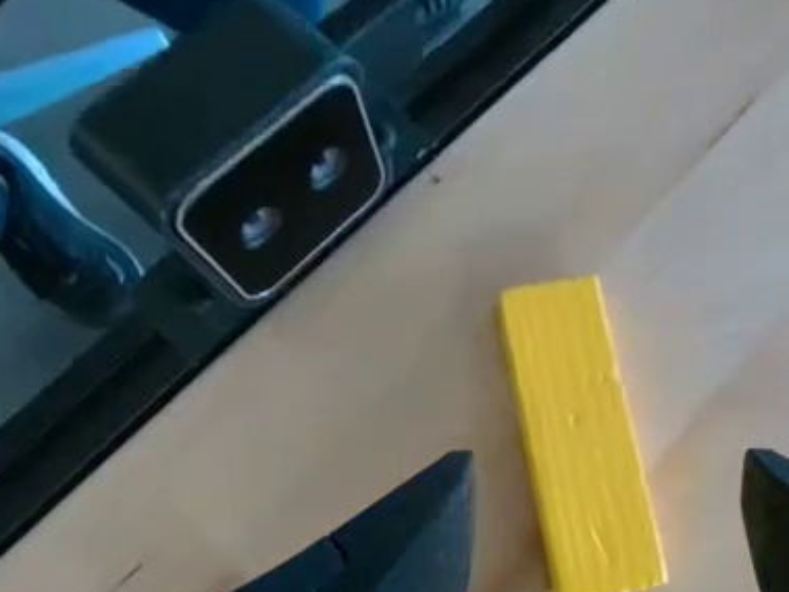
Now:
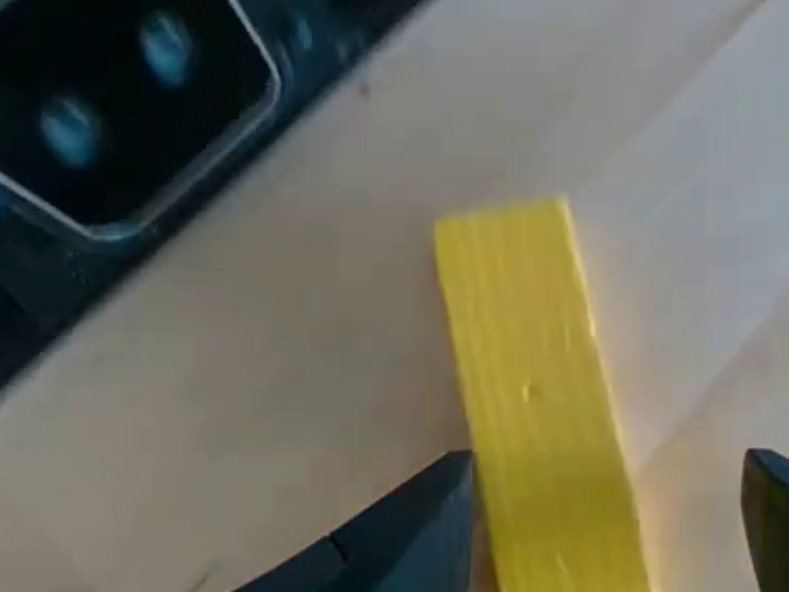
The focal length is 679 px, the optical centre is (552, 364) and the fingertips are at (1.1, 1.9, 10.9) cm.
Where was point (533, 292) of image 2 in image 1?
[576, 347]
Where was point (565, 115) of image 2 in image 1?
[590, 209]
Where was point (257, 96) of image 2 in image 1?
[370, 193]
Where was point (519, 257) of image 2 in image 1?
[565, 321]
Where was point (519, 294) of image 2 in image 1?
[565, 349]
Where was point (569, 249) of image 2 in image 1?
[600, 315]
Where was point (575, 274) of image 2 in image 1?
[605, 333]
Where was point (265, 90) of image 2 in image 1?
[376, 189]
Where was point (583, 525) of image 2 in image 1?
[611, 513]
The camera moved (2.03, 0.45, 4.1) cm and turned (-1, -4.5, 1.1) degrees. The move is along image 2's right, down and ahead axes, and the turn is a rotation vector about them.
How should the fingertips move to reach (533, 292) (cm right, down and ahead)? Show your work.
Same point in image 1: (576, 347)
Lens distortion: small
Without the rotation = (576, 347) rotated by (1, 4.5, -1.1) degrees = (629, 334)
Parallax in x = 629 − 533 = 96 px
Pixels from centre = 629 − 552 = 77 px
Depth = (focal length × move right − pixels from centre × move ahead) ÷ parallax = (679 × 2.03 − 77 × 4.1) ÷ 96 = (1378.37 − 315.7) ÷ 96 = 1062.67 ÷ 96 = 11.1 cm
Right of the camera = (x − centre x) × depth ÷ focal length = (533 − 552) × 11.1 ÷ 679 = -0.3 cm
Down from the camera = (y − centre y) × depth ÷ focal length = (292 − 364) × 11.1 ÷ 679 = -1.2 cm
From the fingertips = (right, down, depth) − fingertips = (-0.3, -1.2, 11.1) − (1.1, 1.9, 10.9) = (-1.4, -3.1, 0.2) cm
Between the fingers? no
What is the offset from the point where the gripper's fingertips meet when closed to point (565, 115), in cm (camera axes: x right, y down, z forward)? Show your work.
Same point in image 1: (590, 209)
Lens distortion: small
Without the rotation = (590, 209) rotated by (1, 4.5, -1.1) degrees = (641, 194)
Parallax in y = 194 − 115 = 79 px
Pixels from centre = 194 − 364 = -170 px
Depth = (focal length × move down − pixels from centre × move ahead) ÷ parallax = (679 × 0.45 − (-170) × 4.1) ÷ 79 = (305.55 − (-697)) ÷ 79 = 1002.55 ÷ 79 = 12.7 cm
Right of the camera = (x − centre x) × depth ÷ focal length = (565 − 552) × 12.7 ÷ 679 = 0.2 cm
Down from the camera = (y − centre y) × depth ÷ focal length = (115 − 364) × 12.7 ÷ 679 = -4.7 cm
From the fingertips = (right, down, depth) − fingertips = (0.2, -4.7, 12.7) − (1.1, 1.9, 10.9) = (-0.9, -6.6, 1.8) cm
Between the fingers? no
